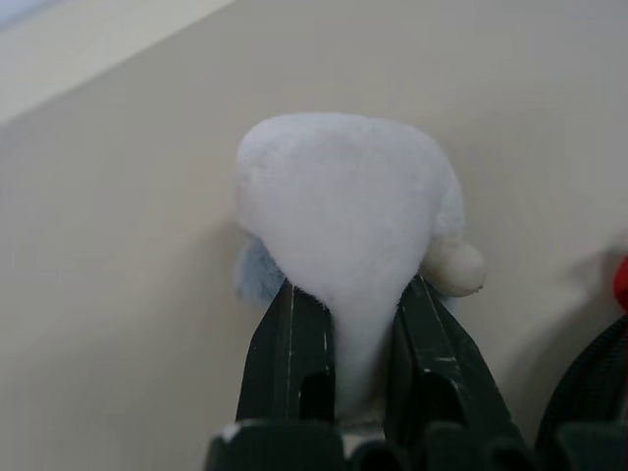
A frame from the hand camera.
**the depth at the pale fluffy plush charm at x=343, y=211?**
0.071 metres

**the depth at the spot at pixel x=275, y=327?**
0.065 metres

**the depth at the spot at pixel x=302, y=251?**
0.071 metres

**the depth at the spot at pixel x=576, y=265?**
0.116 metres

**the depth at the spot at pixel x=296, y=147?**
0.077 metres

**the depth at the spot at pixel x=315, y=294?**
0.068 metres

